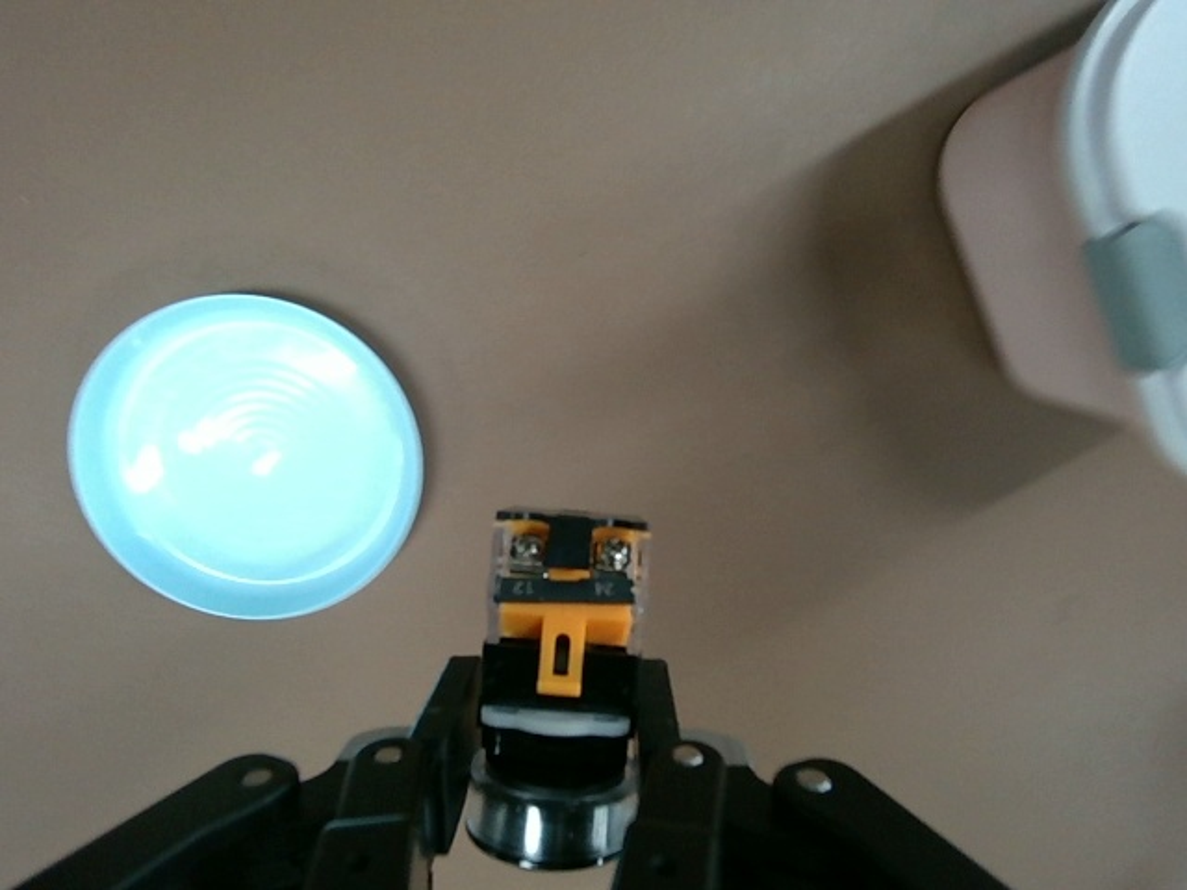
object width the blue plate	187 mm.
